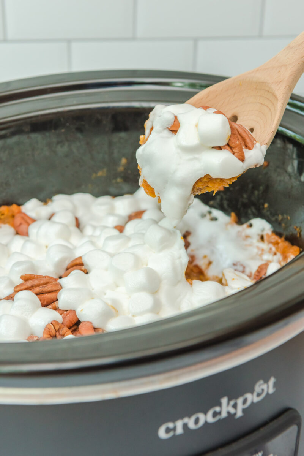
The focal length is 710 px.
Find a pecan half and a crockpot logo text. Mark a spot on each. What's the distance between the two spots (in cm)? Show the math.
Pecan half: at (39, 288), depth ~ 45.8 cm
Crockpot logo text: at (218, 410), depth ~ 34.7 cm
Offset across the image ~ 11.7 cm
Depth offset = 45.8 - 34.7 = 11.1 cm
Distance = sqrt(offset across the image**2 + depth offset**2) = sqrt(11.7**2 + 11.1**2) = 16.1 cm
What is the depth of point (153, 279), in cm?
44.8
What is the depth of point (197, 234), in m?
0.548
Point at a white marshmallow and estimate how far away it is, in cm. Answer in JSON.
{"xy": [95, 312], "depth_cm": 42.7}
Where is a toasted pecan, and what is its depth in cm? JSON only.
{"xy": [55, 330], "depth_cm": 42.0}
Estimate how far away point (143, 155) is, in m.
0.444
